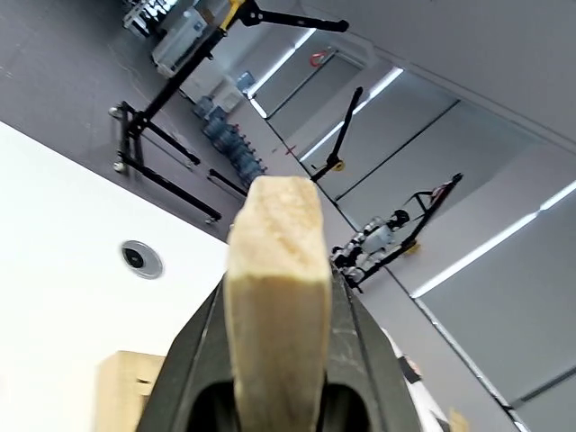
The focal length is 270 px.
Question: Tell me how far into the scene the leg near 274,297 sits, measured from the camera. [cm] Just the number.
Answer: 5

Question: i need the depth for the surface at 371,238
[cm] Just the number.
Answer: 218

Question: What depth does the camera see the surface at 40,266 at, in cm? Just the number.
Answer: 23

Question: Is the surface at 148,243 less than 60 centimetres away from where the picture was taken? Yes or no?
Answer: yes

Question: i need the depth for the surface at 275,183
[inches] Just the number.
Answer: 3

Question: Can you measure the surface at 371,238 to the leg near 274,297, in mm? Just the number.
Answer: 2232

